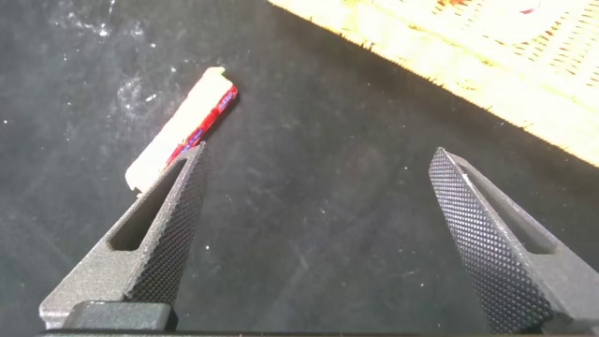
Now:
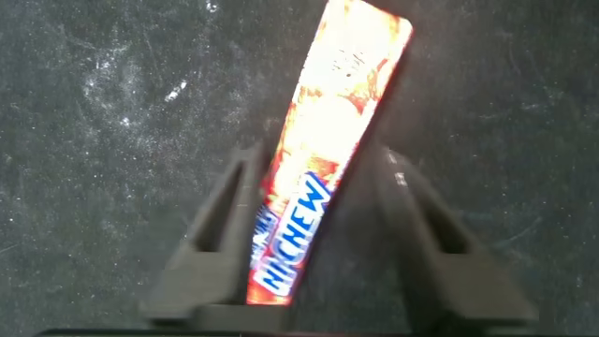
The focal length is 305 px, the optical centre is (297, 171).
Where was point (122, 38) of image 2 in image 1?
[139, 75]
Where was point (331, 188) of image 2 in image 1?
[187, 136]
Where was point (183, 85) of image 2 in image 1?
[154, 96]
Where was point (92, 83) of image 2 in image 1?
[121, 90]
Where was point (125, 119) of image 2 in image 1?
[128, 105]
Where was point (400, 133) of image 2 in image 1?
[231, 128]
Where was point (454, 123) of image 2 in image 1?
[254, 127]
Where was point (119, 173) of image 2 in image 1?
[117, 126]
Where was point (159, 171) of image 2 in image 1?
[133, 129]
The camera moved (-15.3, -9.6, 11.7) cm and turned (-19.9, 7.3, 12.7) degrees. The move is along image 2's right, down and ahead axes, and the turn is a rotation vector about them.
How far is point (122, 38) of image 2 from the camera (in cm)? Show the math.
Match in image 1: (139, 75)
Lens distortion: small
Corrected for the turn = (139, 75) rotated by (19.9, -7.3, -12.7) degrees = (13, -21)
Parallax in x = 13 − 122 = -109 px
Pixels from centre = 13 − 297 = -284 px
Depth = (focal length × move right − pixels from centre × move ahead) ÷ parallax = (305 × (-15.3) − (-284) × 11.7) ÷ (-109) = (-4666.5 − (-3322.8)) ÷ (-109) = -1343.7 ÷ (-109) = 12.3 cm
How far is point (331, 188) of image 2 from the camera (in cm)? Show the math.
Match in image 1: (187, 136)
Lens distortion: small
Corrected for the turn = (187, 136) rotated by (19.9, -7.3, -12.7) degrees = (108, 50)
Parallax in x = 108 − 331 = -223 px
Pixels from centre = 108 − 297 = -189 px
Depth = (focal length × move right − pixels from centre × move ahead) ÷ parallax = (305 × (-15.3) − (-189) × 11.7) ÷ (-223) = (-4666.5 − (-2211.3)) ÷ (-223) = -2455.2 ÷ (-223) = 11.0 cm
